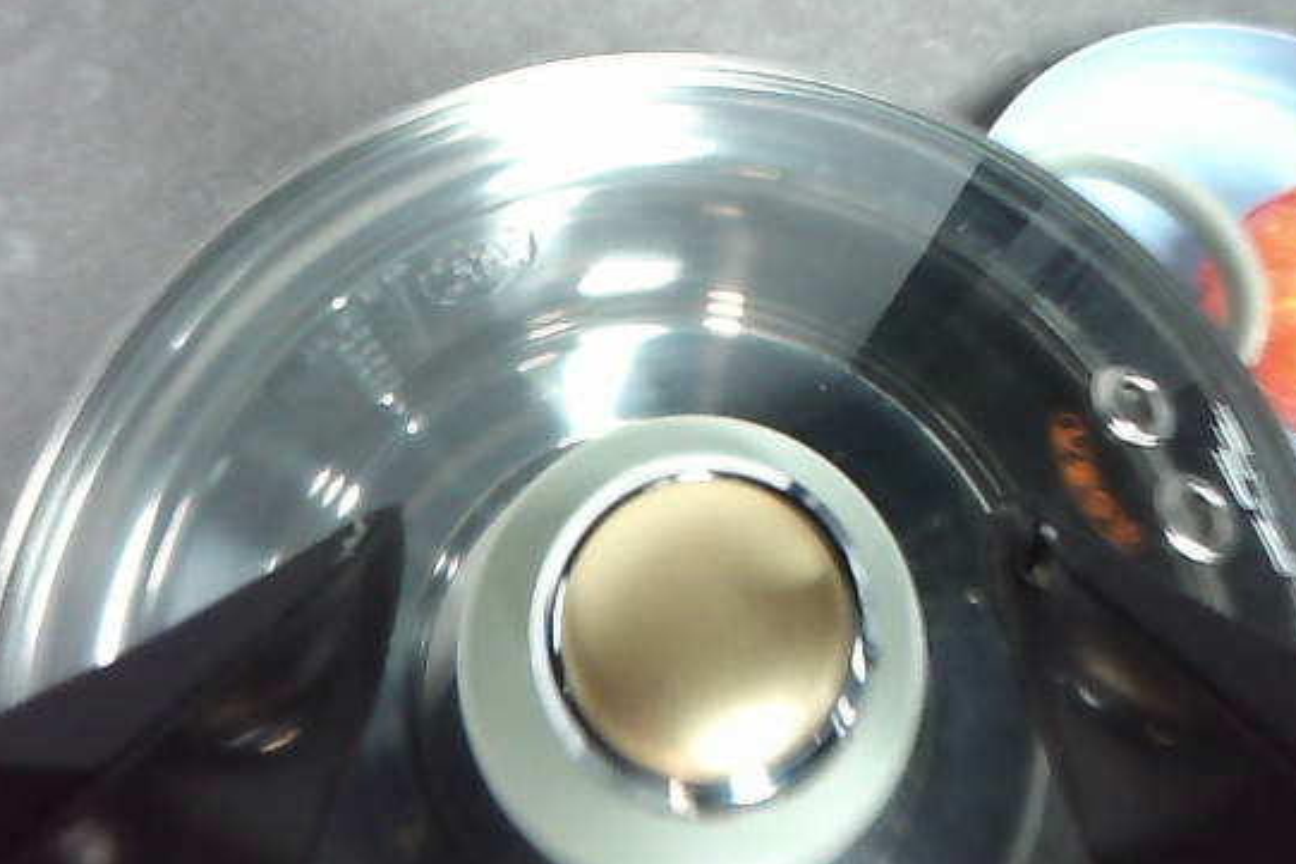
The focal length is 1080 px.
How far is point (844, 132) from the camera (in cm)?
23.5
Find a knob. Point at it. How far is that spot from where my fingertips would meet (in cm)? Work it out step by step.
Where the fingertips would meet: at (697, 537), depth ≈ 13.3 cm
Knob: at (705, 640), depth ≈ 13.9 cm
Ahead = object depth - fingertip depth = 13.9 - 13.3 = 0.6 cm
Right of the fingertips ≈ 0.1 cm
Down from the fingertips ≈ 1.4 cm
Distance = √(ahead² + right² + down²) = √(0.6² + 0.1² + 1.4²) = 1.5 cm
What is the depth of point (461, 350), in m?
0.256
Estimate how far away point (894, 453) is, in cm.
25.6
